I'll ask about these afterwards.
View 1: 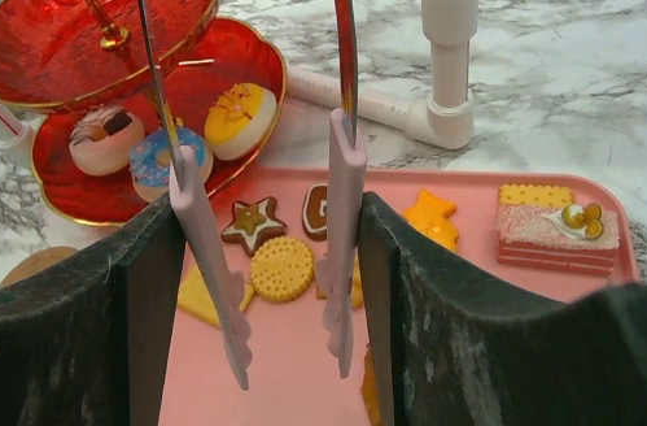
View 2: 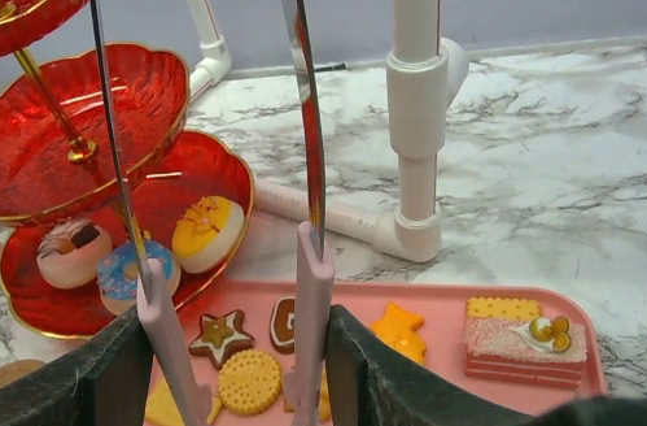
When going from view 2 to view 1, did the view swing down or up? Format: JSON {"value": "down"}
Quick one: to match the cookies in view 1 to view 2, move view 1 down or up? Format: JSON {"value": "down"}
